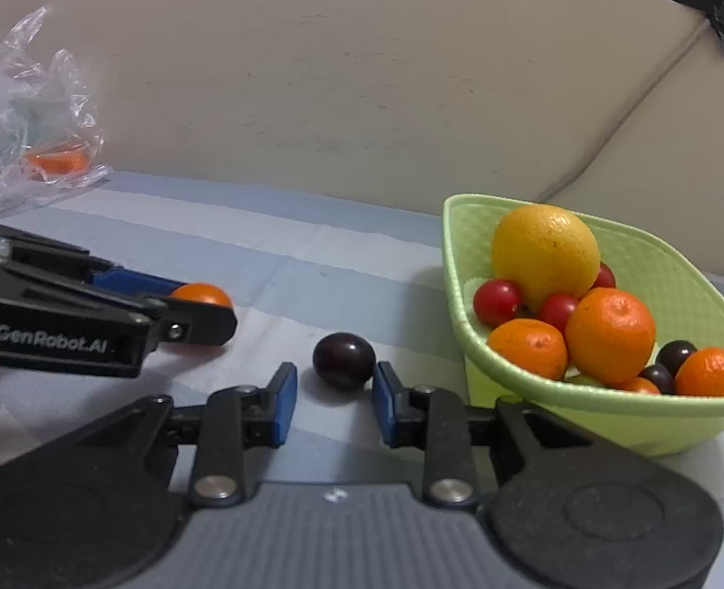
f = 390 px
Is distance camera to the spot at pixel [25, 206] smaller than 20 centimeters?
nope

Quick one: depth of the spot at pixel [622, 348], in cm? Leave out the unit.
13.4

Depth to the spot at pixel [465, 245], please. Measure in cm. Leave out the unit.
23.4

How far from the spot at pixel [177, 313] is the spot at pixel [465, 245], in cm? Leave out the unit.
16.6

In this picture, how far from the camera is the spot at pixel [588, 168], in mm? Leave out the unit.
299

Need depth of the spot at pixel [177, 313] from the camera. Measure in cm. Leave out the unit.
14.1

